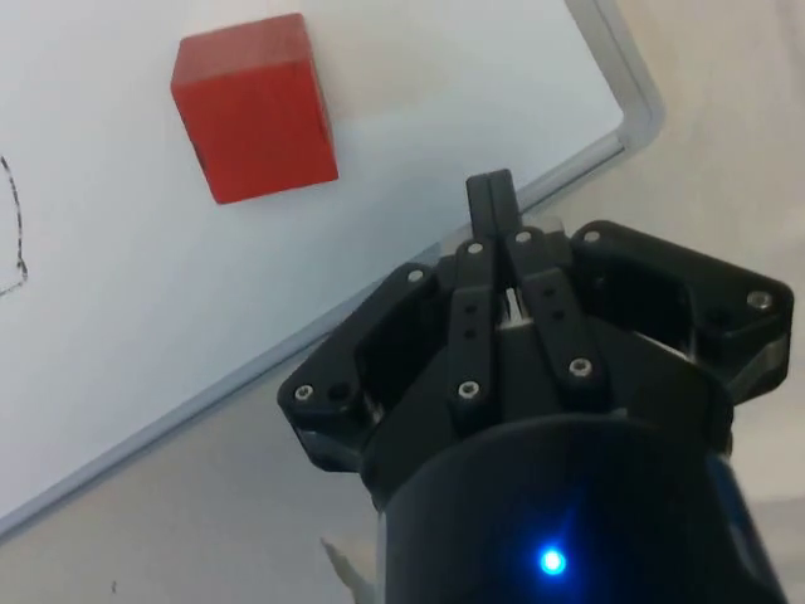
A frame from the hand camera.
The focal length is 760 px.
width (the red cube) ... 5.0 cm
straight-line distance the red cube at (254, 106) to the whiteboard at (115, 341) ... 17.9 cm
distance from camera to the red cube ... 27.3 cm
